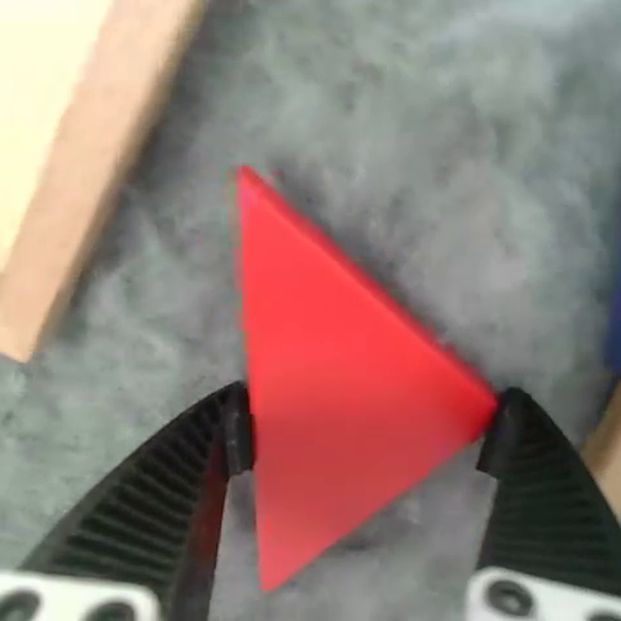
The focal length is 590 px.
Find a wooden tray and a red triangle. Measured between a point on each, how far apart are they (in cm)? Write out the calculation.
Wooden tray: pixel (26, 102), depth ≈ 10.0 cm
Red triangle: pixel (360, 406), depth ≈ 11.3 cm
Offset across the image ≈ 7.9 cm
Depth offset = 11.3 - 10.0 = 1.3 cm
Total distance = √(offset across the image² + depth offset²) = √(7.9² + 1.3²) = 8.0 cm
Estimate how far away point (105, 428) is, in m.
0.131
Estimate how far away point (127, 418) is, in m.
0.130
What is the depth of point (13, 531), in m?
0.147
